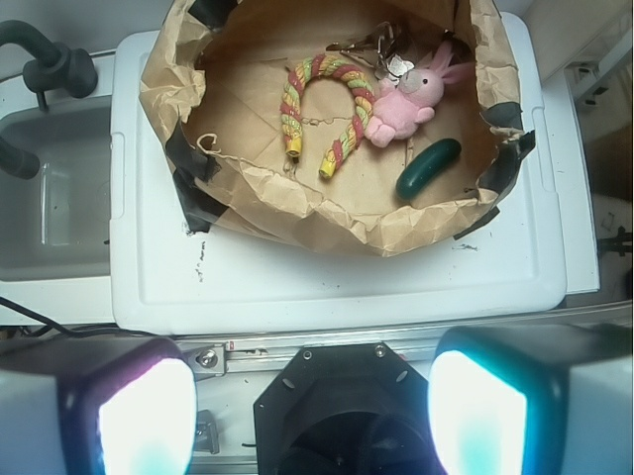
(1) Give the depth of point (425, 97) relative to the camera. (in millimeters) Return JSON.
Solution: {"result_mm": 254}
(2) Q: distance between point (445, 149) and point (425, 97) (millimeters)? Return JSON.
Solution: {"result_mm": 45}
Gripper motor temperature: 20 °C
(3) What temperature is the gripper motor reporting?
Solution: 20 °C
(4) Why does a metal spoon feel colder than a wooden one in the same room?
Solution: Metal conducts heat away from your hand faster than wood does.
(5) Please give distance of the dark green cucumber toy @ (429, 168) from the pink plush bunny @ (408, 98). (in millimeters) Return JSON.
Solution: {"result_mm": 61}
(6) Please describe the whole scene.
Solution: A crumpled brown paper container with dark tape on it sits on a white plastic surface and holds a few small items, including a plush toy and a braided rope. A grey sink and a dark faucet are on the left. Parts of the gripper, with two brightly glowing areas, show along the bottom.
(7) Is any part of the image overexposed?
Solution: Yes, the glowing areas near the bottom
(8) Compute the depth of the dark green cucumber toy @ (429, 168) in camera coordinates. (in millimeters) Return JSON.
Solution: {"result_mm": 251}
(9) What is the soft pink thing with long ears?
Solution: A plush bunny
